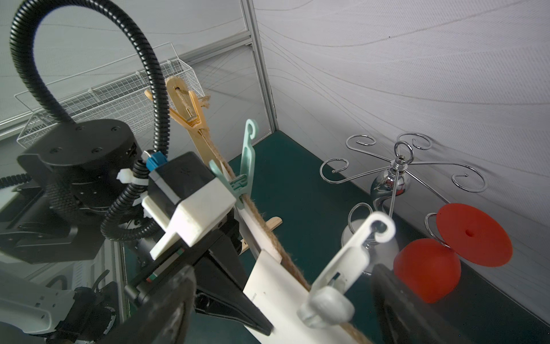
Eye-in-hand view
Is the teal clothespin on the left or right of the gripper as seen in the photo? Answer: left
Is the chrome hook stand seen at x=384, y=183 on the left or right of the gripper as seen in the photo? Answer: right
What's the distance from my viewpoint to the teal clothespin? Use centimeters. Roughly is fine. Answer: 15 centimetres
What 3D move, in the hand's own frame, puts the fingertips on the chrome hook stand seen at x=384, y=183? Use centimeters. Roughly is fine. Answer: 18 centimetres right, 9 centimetres down, 23 centimetres forward
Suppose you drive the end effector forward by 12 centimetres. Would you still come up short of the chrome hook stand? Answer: yep
